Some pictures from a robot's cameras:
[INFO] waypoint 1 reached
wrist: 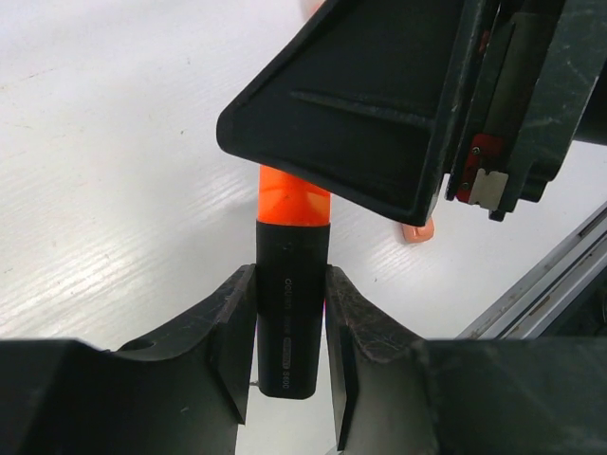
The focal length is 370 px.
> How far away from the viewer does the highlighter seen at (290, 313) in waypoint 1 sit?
13.4 cm.
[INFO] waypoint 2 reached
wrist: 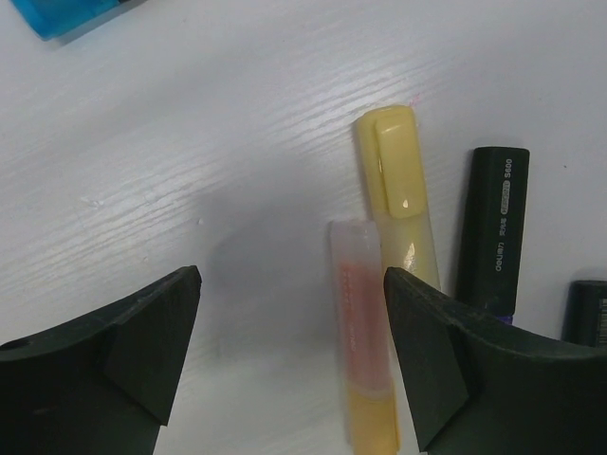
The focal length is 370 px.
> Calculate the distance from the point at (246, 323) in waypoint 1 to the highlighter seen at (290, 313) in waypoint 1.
3.5 cm.
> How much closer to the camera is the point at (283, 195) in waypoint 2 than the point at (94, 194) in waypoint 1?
7.3 cm.
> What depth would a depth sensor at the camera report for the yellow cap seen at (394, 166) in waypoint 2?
14.5 cm.
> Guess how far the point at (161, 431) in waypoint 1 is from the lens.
5.3 cm.
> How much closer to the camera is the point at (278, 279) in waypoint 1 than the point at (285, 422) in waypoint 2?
4.5 cm.
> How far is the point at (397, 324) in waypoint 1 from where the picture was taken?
8.6 cm.
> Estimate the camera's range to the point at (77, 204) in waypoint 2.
15.3 cm.
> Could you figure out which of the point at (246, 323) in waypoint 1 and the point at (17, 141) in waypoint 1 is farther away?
The point at (17, 141) in waypoint 1.
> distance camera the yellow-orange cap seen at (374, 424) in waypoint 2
16.4 cm.
